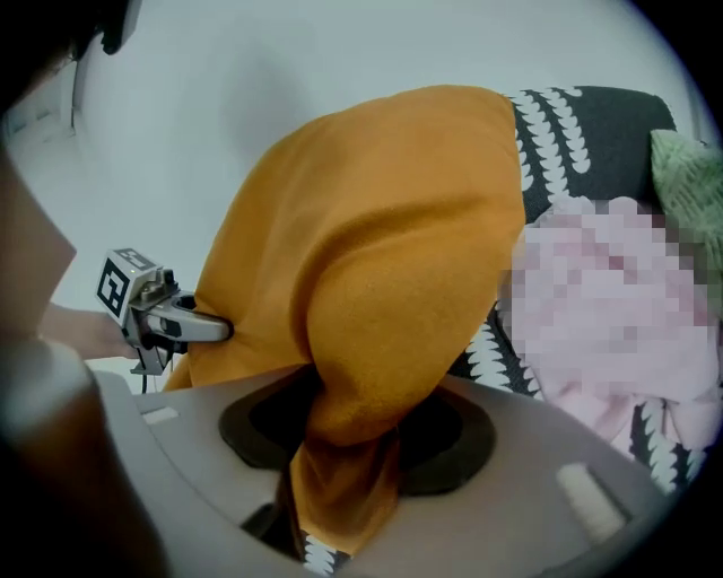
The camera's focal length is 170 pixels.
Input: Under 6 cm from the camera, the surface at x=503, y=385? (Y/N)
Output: N
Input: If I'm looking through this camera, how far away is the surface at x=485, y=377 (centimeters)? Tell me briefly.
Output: The distance from the camera to the surface at x=485, y=377 is 14.9 cm.
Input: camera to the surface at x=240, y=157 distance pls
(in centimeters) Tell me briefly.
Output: The distance from the camera to the surface at x=240, y=157 is 29.7 cm.
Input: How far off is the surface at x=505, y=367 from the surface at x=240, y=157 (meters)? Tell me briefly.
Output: The Euclidean distance from the surface at x=240, y=157 to the surface at x=505, y=367 measures 0.616 m.
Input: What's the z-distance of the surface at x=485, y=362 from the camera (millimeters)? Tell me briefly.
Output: Seen from the camera, the surface at x=485, y=362 lies at a depth of 162 mm.
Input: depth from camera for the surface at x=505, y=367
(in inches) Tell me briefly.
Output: Relative to the camera, the surface at x=505, y=367 sits at a depth of 5.8 in.
